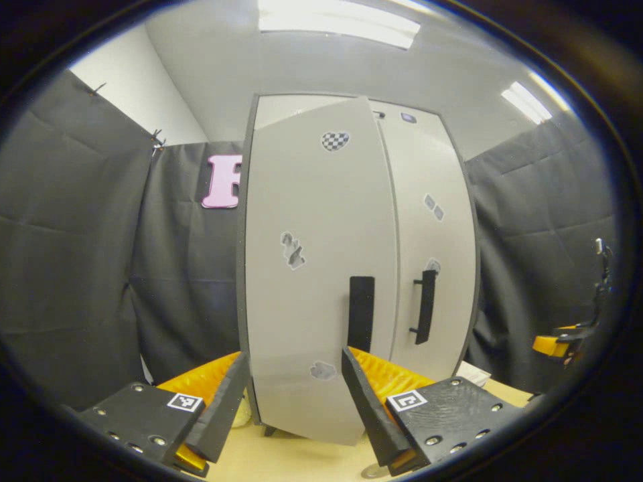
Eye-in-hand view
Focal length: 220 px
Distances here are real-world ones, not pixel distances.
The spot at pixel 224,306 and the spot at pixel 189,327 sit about 194 mm from each other.
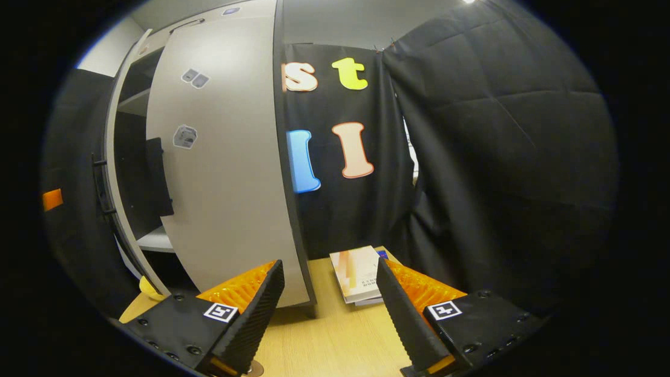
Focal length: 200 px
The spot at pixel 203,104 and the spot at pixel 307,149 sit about 560 mm from each other.
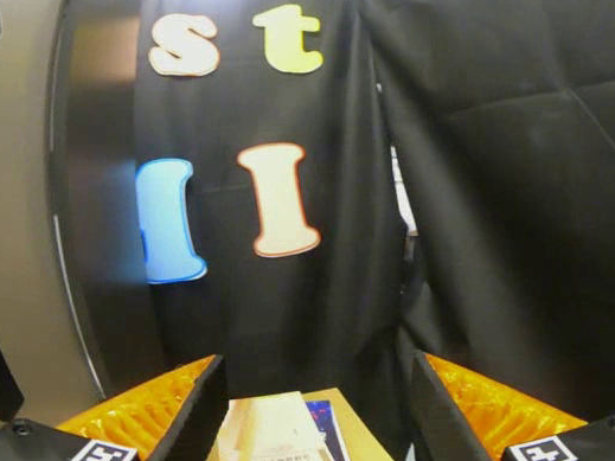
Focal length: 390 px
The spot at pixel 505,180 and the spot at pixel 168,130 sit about 737 mm from each other.
